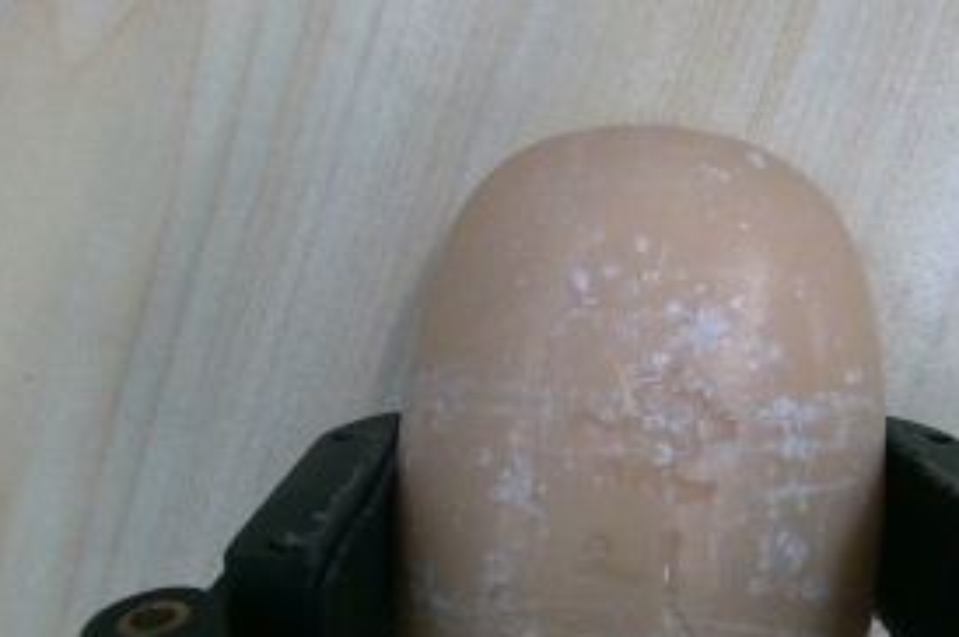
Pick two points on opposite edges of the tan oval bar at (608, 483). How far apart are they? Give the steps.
True span ≈ 4.9 cm
Endpoints: (400, 480), (879, 487)
Span in the image = √((879 − 400)² + (487 − 480)²) = 479 px
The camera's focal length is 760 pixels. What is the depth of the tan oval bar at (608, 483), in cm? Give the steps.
Distance = focal length × true span ÷ span in the image = 760 × 4.9 ÷ 479 = 7.8 cm
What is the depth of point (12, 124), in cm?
11.1
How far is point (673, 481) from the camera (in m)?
0.07
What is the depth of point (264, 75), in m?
0.11
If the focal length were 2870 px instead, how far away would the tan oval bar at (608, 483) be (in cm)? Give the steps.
Distance = focal length × true span ÷ span in the image = 2870 × 4.9 ÷ 479 = 29.4 cm
